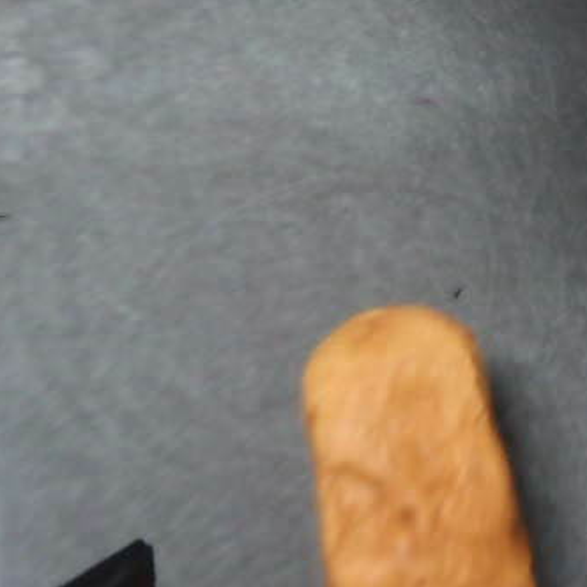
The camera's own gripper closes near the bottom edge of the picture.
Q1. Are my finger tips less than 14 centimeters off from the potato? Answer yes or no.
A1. yes

